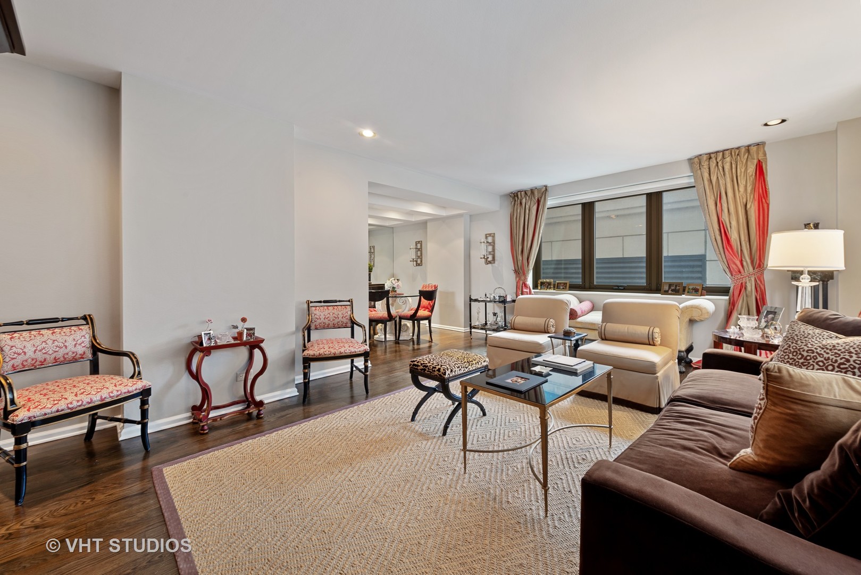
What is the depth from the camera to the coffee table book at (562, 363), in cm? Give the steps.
Opposite edges: (537, 356), (590, 369)
True size across the line of sight ≈ 35.8 cm
Apparent size = √((590 − 537)² + (369 − 356)²) = 55 px
Focal length ≈ 330 px
Depth = focal length × true size / apparent size = 330 × 35.8 / 55 = 214.8 cm
